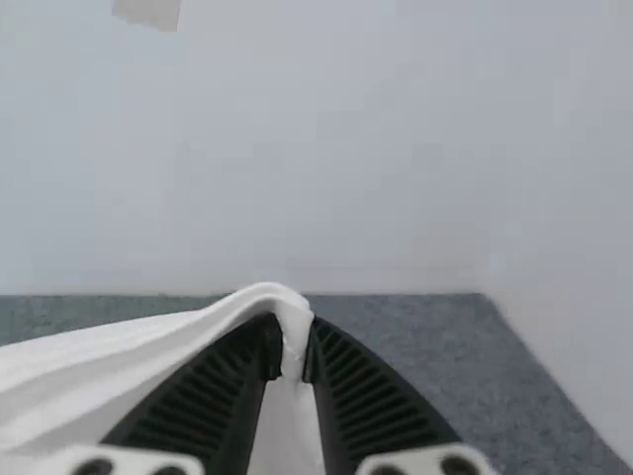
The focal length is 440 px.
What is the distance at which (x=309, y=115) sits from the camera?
0.507 meters

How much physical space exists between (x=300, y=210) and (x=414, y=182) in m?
0.157

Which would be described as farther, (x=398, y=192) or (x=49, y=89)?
(x=398, y=192)

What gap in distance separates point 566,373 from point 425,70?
0.419 meters

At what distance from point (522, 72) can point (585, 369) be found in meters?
0.374

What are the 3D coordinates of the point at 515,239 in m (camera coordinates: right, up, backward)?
(0.276, -0.003, -0.650)

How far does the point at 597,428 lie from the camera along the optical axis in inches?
20.36

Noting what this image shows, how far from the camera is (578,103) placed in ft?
1.807

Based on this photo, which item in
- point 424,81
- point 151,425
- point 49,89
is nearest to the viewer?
point 151,425

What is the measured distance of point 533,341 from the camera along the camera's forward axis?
24.49 inches

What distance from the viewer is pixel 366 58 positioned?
1.602 feet

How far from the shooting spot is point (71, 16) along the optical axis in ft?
1.324

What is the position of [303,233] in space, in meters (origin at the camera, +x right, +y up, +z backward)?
(-0.030, 0.007, -0.592)

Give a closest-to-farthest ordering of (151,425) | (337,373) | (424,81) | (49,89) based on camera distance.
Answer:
(151,425)
(337,373)
(49,89)
(424,81)

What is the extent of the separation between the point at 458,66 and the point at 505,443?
0.423m

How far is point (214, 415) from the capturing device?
0.086m

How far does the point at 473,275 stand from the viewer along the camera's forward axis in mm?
716

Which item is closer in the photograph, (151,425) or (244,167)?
(151,425)

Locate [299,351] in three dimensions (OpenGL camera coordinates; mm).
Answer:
(-8, -32, -127)

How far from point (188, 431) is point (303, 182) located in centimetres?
48.2

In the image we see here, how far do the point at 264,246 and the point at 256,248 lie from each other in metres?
0.011

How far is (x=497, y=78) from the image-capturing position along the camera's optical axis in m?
0.539
